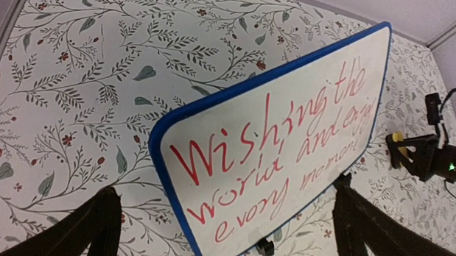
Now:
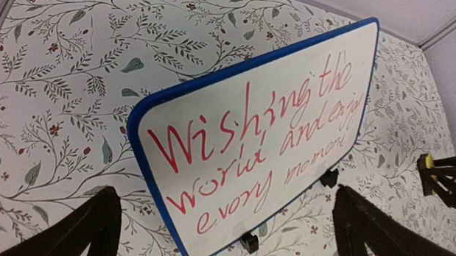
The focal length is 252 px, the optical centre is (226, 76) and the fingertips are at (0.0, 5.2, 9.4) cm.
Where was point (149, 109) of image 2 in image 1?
[172, 124]
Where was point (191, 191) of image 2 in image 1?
[210, 202]
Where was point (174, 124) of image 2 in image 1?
[196, 139]
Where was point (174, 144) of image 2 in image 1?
[195, 158]
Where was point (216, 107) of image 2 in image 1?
[237, 119]
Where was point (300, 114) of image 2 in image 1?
[317, 121]
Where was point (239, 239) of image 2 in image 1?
[254, 245]
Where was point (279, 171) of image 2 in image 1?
[295, 177]
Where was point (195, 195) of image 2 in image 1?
[215, 205]
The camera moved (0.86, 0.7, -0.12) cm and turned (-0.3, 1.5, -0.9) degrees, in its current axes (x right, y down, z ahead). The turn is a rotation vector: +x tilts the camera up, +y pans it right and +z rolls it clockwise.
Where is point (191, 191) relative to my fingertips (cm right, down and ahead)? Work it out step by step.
Same point in image 1: (210, 202)
Lens distortion: too large to triangulate
Estimated depth ≈ 17.0 cm
Right of the camera ≈ -2.6 cm
Down from the camera ≈ 8.5 cm
From the fingertips = (right, down, depth) - fingertips = (-2.6, 8.5, 17.0) - (0.0, 5.2, 9.4) = (-2.6, 3.3, 7.6) cm
Between the fingers? no
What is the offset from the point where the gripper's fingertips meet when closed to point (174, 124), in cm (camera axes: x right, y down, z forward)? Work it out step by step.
Same point in image 1: (196, 139)
Lens distortion: small
Without the rotation = (196, 139) rotated by (0.3, -1.5, 0.9) degrees = (188, 137)
Parallax in x = 188 - 174 = 14 px
Pixels from centre = 188 - 226 = -38 px
Depth = (focal length × move right - pixels from centre × move ahead) / parallax = (252 × 0.86 - (-38) × (-0.12)) / 14 = (216.72 - 4.56) / 14 = 212.16 / 14 = 15.2 cm
Right of the camera ≈ -3.2 cm
Down from the camera ≈ 3.0 cm
From the fingertips = (right, down, depth) - fingertips = (-3.2, 3.0, 15.2) - (0.0, 5.2, 9.4) = (-3.2, -2.2, 5.8) cm
Between the fingers? no
